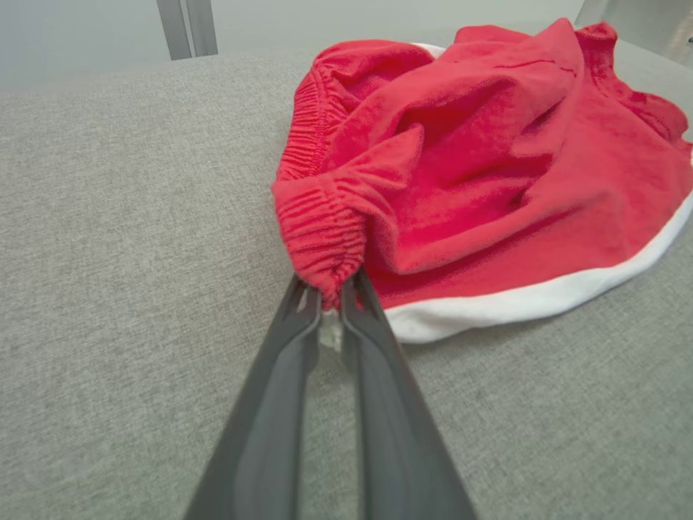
Q: With the spot at (183, 366) as zero, what's the depth of the spot at (55, 206)? Report lengths in centimetres. A rough figure will do. Don't use digits.
A: Four centimetres.
Q: Estimate depth: the spot at (203, 232). Report lengths in centimetres. A rough figure will do. Don't use digits.
A: Fifteen centimetres.
Q: Need to know the nearer one: the spot at (1, 35) or the spot at (53, 352).
A: The spot at (53, 352).
Q: From where this photo was taken, how far away is the spot at (231, 293)? Report lengths in centimetres. A rough figure will do. Don't use digits.
A: Fourteen centimetres.
Q: What is the distance between the camera and the spot at (554, 279)? Report lengths in centimetres. A rough figure will do. Don't use digits.
A: Sixteen centimetres.
